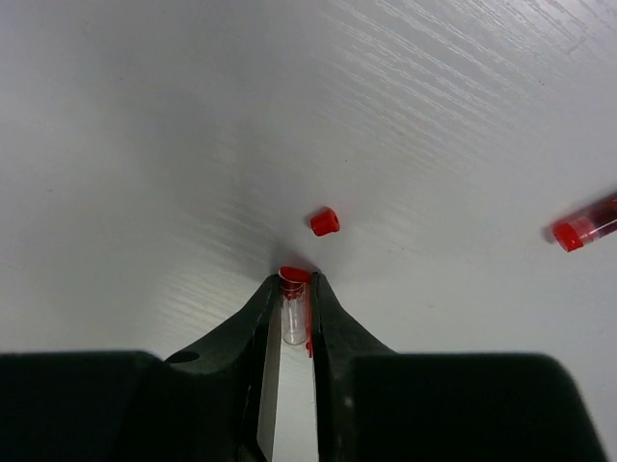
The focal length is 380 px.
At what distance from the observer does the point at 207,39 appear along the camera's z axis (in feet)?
0.351

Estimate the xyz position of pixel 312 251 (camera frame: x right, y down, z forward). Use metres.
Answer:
(0.001, 0.007, 0.147)

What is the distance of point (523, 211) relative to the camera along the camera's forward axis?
13.6cm

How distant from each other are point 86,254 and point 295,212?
8.5 centimetres

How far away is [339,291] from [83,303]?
0.111m

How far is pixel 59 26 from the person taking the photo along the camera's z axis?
0.346 feet

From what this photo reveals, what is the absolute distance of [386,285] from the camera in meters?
0.156

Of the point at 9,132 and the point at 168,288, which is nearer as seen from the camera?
the point at 9,132

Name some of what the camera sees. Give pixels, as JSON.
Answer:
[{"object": "short clear pen cap", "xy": [295, 306]}]

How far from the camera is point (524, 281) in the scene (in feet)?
0.505

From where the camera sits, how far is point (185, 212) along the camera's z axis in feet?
0.452

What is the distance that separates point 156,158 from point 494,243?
0.413 ft

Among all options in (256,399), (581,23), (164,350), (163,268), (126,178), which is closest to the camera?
(256,399)

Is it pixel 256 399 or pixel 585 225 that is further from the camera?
pixel 585 225

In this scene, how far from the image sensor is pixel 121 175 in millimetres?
130

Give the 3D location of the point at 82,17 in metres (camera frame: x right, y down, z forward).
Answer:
(-0.063, -0.060, 0.104)

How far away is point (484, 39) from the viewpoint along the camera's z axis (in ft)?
0.347

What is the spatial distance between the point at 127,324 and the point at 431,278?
13.4 centimetres
